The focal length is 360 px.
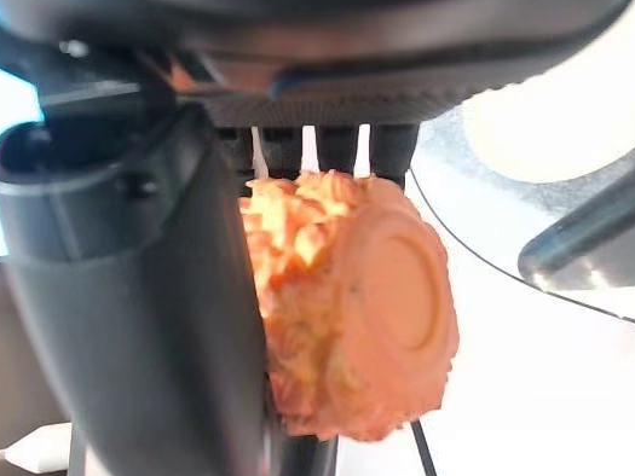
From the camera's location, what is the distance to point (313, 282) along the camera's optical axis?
8.4 cm

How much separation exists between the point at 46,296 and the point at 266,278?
0.049 m

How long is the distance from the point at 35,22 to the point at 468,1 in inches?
2.02

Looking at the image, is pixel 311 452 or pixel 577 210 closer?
pixel 311 452

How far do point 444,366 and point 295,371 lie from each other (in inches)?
1.80

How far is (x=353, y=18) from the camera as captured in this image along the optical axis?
0.140 feet

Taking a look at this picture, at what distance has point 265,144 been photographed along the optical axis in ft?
0.396

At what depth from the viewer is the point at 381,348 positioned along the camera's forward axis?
8.8cm

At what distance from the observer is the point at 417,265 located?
0.326 ft

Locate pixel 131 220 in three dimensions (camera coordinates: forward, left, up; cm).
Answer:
(4.1, 2.1, 0.2)

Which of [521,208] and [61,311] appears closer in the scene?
[61,311]

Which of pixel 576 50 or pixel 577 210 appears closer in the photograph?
pixel 576 50

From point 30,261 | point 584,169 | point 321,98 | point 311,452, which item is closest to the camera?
point 30,261

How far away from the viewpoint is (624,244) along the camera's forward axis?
26.4cm

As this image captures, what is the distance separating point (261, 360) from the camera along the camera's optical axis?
0.070 metres

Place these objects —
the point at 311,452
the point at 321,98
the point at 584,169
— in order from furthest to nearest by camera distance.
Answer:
the point at 584,169 > the point at 311,452 > the point at 321,98

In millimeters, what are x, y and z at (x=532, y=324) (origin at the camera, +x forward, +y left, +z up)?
(649, -368, -147)

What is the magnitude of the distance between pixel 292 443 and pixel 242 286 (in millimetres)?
49

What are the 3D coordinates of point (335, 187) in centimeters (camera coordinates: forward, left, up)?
(9.7, -0.5, 1.4)

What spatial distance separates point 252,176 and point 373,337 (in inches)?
2.64

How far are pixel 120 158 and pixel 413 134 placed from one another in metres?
0.097

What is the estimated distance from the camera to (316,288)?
0.083m

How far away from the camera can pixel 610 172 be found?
0.259 m
